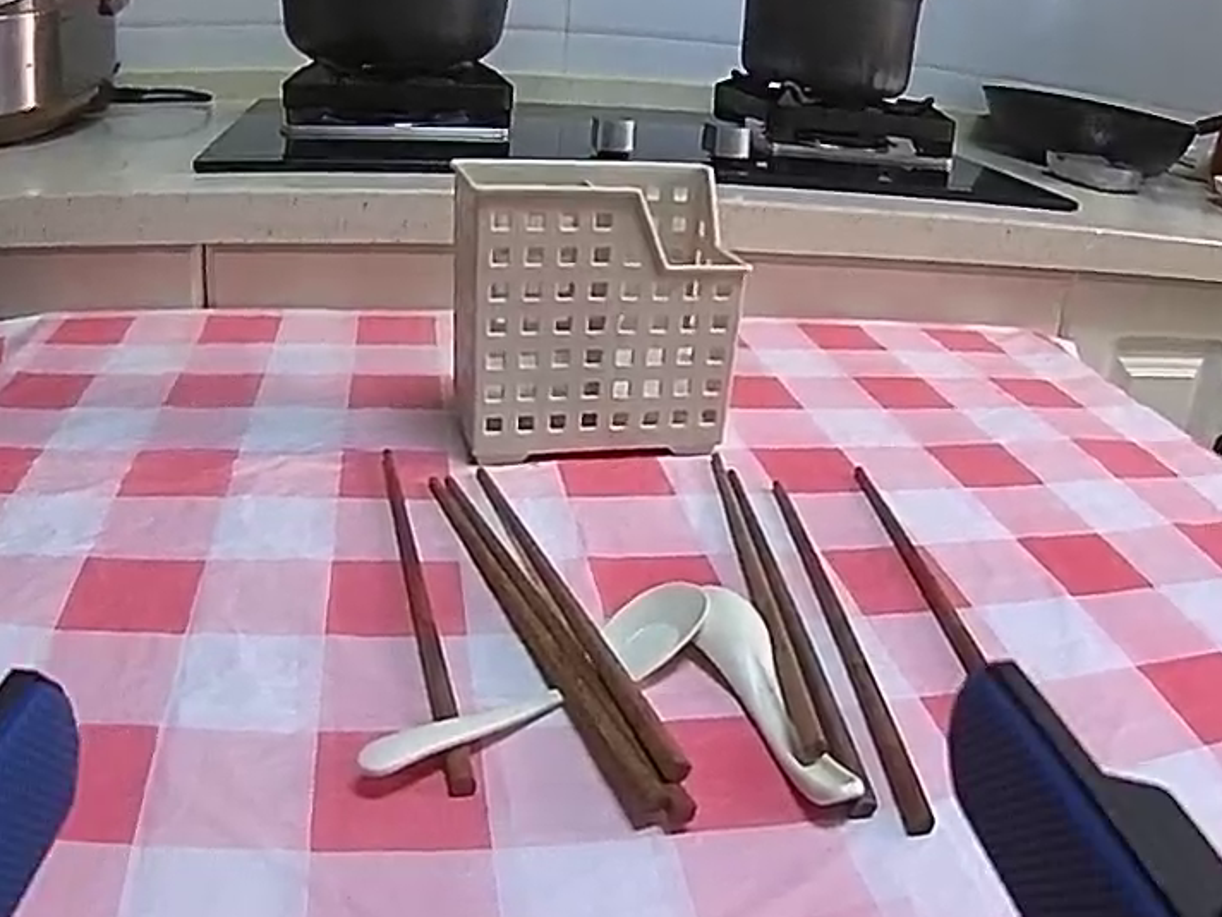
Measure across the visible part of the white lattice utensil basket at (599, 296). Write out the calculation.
Physical size: about 15.1 cm
Edge pixels: (455, 310), (742, 310)
Size in pixels = 742 - 455 = 287 px
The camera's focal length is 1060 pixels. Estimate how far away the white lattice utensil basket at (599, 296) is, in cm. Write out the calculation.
Depth = focal length * physical size / size in pixels = 1060 * 15.1 / 287 = 55.8 cm
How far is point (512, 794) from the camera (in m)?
0.330
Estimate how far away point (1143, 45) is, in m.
1.393
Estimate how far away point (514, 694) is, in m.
0.380
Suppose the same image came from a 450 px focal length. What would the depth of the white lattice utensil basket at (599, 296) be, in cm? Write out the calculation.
Depth = focal length * physical size / size in pixels = 450 * 15.1 / 287 = 23.7 cm
